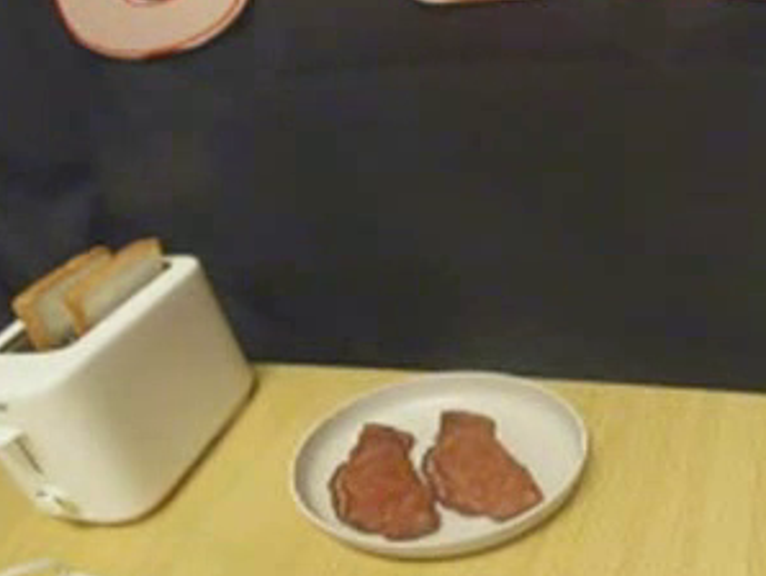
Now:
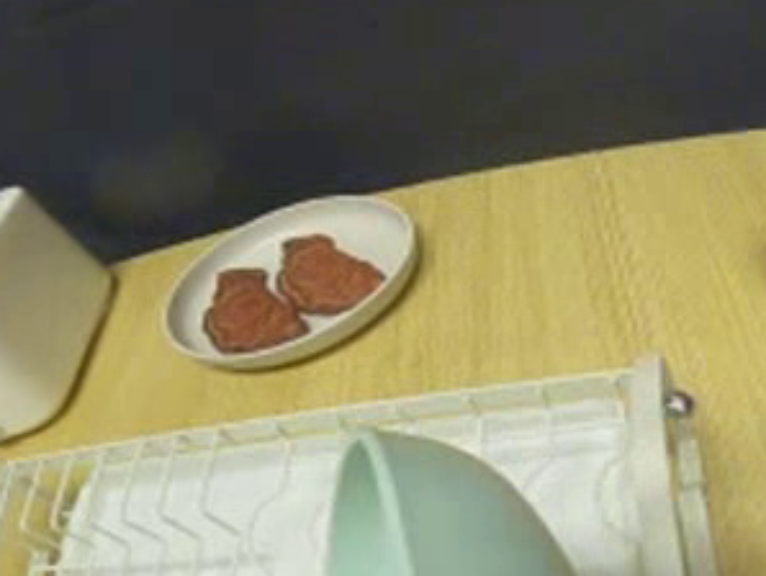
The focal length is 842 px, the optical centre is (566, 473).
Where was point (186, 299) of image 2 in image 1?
[322, 443]
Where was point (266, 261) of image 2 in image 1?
[419, 427]
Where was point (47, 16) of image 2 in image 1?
[297, 70]
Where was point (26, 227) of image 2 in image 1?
[185, 307]
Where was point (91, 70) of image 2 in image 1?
[304, 158]
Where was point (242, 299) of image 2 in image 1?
[381, 465]
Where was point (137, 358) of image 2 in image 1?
[249, 484]
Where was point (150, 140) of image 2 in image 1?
[342, 250]
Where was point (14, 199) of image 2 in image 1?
[184, 271]
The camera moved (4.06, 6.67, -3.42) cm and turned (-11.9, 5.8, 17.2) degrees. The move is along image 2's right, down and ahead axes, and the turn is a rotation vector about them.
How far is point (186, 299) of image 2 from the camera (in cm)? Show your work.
Match in image 1: (322, 443)
Lens distortion: too large to triangulate
Estimated depth ≈ 56.5 cm
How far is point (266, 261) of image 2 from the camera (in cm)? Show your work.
Match in image 1: (419, 427)
Lens distortion: too large to triangulate
Estimated depth ≈ 57.9 cm
